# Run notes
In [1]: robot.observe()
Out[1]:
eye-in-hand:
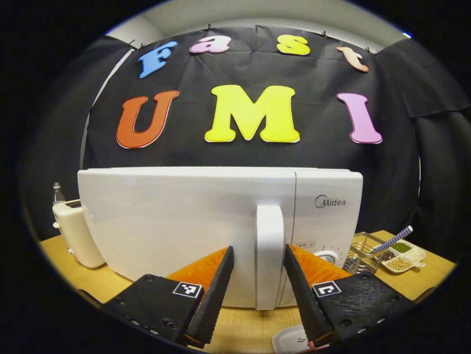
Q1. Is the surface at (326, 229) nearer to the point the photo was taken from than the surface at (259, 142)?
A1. Yes

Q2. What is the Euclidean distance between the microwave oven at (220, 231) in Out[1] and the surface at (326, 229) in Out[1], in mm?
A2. 94 mm

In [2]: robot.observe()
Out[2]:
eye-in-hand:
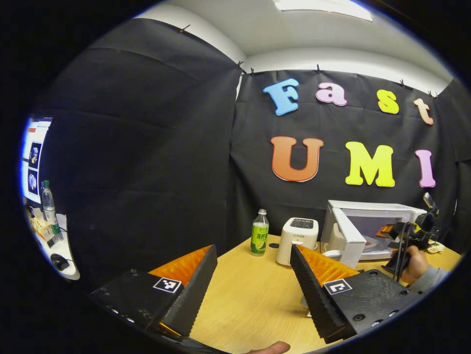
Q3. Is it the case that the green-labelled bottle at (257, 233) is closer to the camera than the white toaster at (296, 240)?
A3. No

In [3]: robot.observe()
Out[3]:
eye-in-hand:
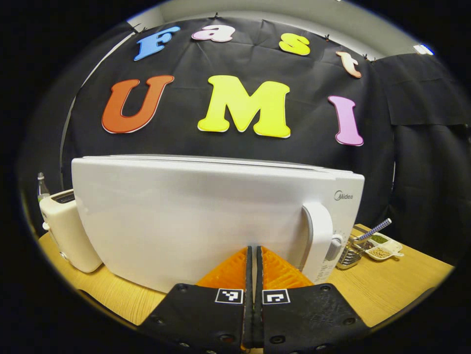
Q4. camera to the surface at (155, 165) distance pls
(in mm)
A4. 123 mm

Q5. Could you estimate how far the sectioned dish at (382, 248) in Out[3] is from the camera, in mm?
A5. 237 mm

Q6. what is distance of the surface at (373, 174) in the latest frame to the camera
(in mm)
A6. 503 mm

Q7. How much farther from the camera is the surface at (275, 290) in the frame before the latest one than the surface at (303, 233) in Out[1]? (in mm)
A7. 171 mm

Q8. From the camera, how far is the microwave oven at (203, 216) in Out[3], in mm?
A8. 131 mm

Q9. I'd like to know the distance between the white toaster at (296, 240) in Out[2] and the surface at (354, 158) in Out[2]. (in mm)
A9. 644 mm

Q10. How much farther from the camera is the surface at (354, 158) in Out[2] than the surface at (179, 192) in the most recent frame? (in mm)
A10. 549 mm

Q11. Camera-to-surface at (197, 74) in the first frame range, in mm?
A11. 537 mm

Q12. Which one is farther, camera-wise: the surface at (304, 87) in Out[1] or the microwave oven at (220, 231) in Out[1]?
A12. The surface at (304, 87) in Out[1]

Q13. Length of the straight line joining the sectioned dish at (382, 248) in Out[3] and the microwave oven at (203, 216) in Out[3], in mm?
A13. 466 mm

